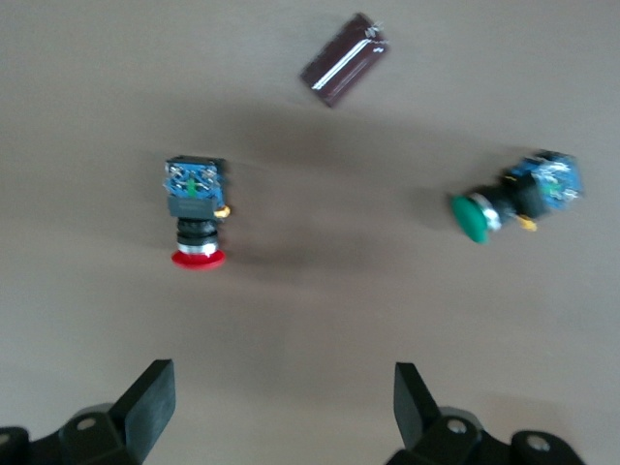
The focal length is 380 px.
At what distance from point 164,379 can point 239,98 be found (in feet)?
0.617

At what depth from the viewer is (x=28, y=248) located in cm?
29.9

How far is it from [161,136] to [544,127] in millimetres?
272

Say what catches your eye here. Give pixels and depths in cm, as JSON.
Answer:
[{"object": "green-capped button", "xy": [518, 197], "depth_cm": 25.8}]

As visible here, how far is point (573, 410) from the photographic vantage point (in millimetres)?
365

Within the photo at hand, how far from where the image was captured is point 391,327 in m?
0.328

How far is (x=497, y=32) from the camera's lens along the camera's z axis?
240mm

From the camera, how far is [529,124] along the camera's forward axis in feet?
0.860

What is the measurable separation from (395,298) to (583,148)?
17.8 centimetres

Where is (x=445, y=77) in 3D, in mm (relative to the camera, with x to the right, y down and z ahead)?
(89, -106, 251)

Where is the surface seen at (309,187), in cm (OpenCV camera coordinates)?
(-0.2, -3.5, 28.0)

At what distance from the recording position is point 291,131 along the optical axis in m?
0.265

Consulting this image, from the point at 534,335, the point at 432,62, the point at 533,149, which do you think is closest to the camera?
the point at 432,62

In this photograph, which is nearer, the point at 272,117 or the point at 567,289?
the point at 272,117

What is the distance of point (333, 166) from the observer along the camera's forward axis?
27.4cm

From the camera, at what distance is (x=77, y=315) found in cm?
32.3

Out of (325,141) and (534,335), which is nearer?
(325,141)

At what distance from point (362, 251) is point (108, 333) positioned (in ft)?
0.775
